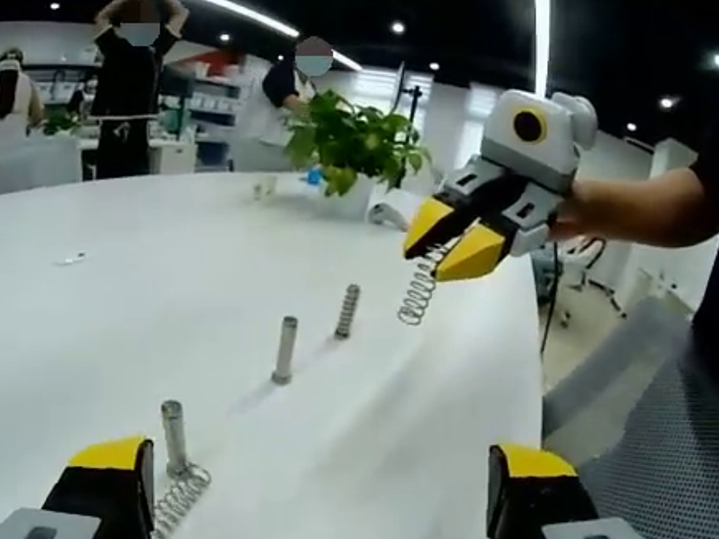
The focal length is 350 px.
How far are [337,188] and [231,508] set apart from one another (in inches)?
30.44

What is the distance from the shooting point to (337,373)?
0.992 feet

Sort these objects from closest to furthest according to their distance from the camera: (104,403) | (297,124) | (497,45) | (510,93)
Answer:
(104,403) < (510,93) < (297,124) < (497,45)

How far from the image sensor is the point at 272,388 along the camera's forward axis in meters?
0.262

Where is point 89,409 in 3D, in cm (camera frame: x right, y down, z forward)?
(-18.8, 9.8, 17.6)

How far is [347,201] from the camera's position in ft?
2.941

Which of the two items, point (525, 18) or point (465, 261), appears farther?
point (525, 18)

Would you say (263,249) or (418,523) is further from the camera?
(263,249)

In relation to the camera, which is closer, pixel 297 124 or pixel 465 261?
pixel 465 261

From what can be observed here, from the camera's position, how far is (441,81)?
4.565 metres

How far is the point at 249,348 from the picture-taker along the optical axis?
1.000 feet

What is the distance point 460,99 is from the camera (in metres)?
4.538

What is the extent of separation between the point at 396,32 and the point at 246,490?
16.415ft

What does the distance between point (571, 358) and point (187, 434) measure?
114.25 inches

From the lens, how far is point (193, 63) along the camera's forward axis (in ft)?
13.596

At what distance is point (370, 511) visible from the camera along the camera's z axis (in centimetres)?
17.4

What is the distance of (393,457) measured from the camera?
221 mm

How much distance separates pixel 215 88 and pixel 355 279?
201.98 inches

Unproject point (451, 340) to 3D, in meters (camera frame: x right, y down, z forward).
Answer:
(0.113, 0.086, 0.412)

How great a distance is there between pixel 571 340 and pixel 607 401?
2.994 metres

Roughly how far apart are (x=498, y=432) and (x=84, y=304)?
0.429m

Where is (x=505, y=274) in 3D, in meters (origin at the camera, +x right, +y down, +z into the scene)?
(0.348, 0.009, 0.781)

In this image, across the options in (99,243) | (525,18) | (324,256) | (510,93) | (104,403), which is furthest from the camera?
(525,18)
